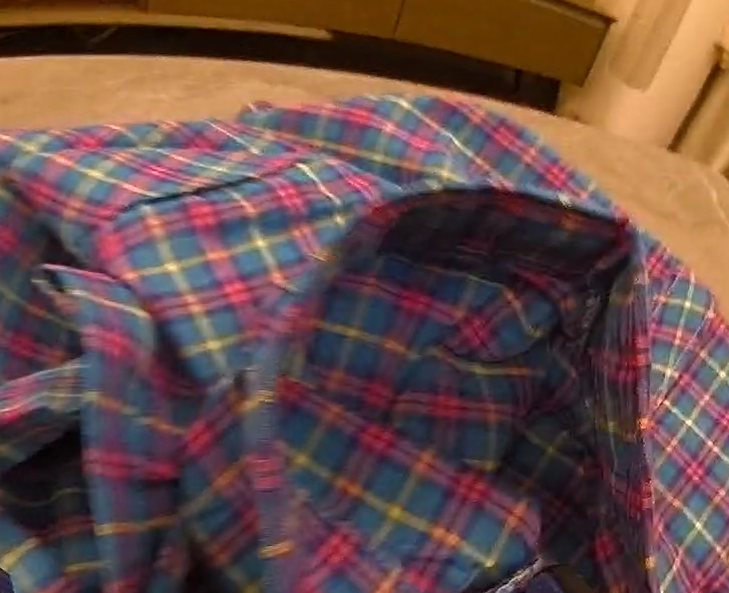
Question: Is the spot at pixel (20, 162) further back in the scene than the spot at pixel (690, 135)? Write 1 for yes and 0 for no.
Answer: 0

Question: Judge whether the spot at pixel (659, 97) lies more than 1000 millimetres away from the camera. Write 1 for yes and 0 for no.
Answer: 1

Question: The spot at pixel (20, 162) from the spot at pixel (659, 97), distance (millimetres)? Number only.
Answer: 1962

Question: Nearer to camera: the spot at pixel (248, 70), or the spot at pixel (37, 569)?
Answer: spot at pixel (37, 569)

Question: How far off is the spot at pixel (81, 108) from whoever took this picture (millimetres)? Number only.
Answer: 372

